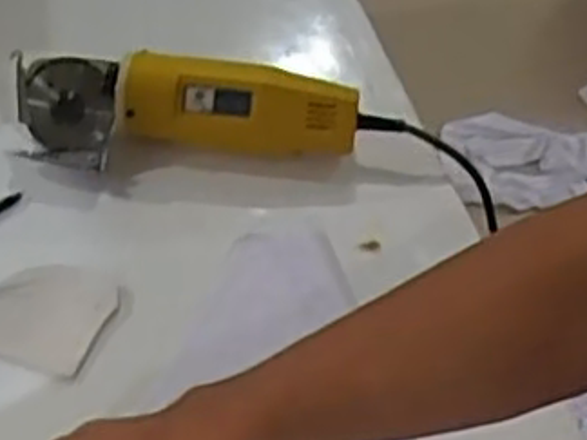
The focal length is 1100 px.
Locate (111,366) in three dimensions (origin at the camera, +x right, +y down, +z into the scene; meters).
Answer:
(-0.115, 0.092, 0.691)

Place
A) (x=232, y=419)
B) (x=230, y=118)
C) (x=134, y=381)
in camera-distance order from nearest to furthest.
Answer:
1. (x=232, y=419)
2. (x=134, y=381)
3. (x=230, y=118)

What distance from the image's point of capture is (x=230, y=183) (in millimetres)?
774

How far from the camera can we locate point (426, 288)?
522 millimetres

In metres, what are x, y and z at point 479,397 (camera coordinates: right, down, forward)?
(0.085, 0.082, 0.515)

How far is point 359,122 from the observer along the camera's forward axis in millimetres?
775

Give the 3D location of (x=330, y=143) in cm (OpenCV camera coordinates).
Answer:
(2.6, -5.4, 77.2)

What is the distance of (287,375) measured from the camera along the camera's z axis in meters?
0.532

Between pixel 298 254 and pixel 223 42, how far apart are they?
1.005 feet

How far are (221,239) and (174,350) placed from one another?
87 mm

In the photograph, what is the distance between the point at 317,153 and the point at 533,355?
313 millimetres

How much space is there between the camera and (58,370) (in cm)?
68.8

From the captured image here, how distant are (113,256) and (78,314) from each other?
0.161ft

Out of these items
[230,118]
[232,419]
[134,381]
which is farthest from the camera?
[230,118]

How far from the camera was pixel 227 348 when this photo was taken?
0.709 m

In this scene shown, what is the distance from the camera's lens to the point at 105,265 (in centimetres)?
73.1

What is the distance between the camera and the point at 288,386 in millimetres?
529

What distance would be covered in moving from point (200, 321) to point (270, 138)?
14.3cm

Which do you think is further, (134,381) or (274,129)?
(274,129)

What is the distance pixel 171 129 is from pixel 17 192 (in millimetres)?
118

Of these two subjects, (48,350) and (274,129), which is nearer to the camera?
(48,350)

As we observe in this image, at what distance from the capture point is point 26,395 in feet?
2.237
